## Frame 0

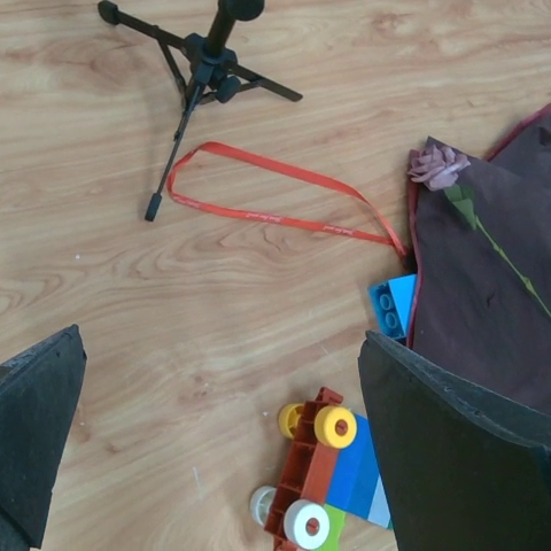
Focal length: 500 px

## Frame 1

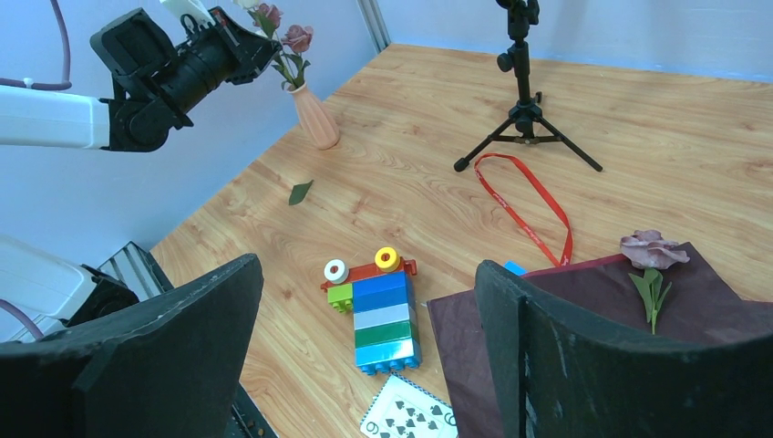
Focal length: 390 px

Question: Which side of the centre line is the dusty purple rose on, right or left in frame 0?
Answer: right

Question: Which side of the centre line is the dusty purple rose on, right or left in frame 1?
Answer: right

